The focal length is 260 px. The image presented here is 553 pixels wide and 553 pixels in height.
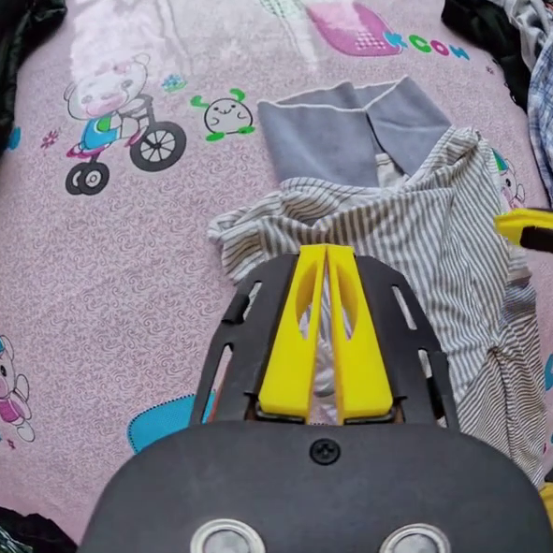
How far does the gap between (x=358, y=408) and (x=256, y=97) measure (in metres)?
0.323

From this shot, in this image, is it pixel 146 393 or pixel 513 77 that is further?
pixel 513 77

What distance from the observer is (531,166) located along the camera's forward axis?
1.084 ft

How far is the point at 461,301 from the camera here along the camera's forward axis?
26.5 centimetres

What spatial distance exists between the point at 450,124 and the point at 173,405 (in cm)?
48.0

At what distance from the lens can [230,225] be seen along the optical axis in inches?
9.58

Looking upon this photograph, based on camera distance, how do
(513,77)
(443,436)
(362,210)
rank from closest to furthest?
1. (443,436)
2. (362,210)
3. (513,77)

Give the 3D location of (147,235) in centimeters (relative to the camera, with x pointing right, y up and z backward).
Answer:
(-13.3, 3.9, -25.2)

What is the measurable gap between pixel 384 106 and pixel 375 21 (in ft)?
0.726

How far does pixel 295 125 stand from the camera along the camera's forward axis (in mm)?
262

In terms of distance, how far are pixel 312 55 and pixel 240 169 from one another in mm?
202

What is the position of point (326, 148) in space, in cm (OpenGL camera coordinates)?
(5.1, 13.9, -25.9)

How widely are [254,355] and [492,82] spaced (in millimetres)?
672

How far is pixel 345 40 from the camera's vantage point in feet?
0.933

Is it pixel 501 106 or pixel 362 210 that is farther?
pixel 501 106

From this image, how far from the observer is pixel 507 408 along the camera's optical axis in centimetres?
28.9

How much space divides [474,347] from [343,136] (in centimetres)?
30.1

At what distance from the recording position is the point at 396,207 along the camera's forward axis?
9.71 inches

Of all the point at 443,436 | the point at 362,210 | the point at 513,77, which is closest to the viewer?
the point at 443,436

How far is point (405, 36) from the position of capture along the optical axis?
11.89 inches

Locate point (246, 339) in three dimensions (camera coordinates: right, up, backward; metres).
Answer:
(-0.010, -0.020, -0.082)

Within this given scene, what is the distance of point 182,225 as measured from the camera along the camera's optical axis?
25.7 cm

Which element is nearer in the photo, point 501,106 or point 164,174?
point 164,174
